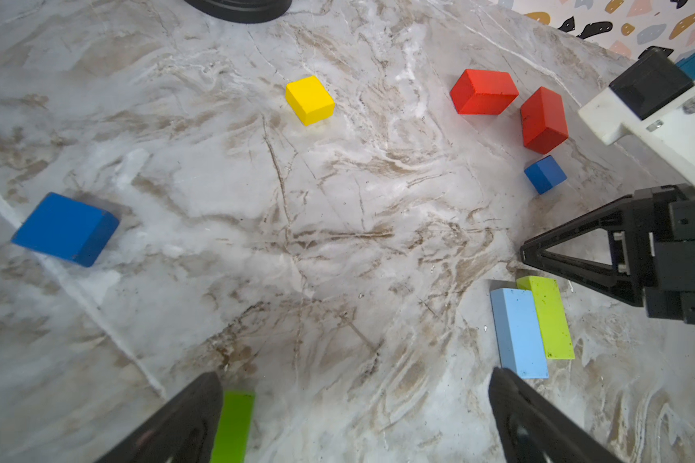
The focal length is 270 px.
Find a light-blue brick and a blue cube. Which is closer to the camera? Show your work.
Light-blue brick: pixel (516, 324), depth ≈ 20.7 cm
Blue cube: pixel (68, 230), depth ≈ 14.6 cm
Compare the depths: 14.6 < 20.7
Closer to the camera: blue cube
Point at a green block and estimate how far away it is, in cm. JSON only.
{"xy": [557, 339], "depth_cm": 21.3}
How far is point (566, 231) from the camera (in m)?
0.212
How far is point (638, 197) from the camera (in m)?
0.180
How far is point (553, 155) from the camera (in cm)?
31.8
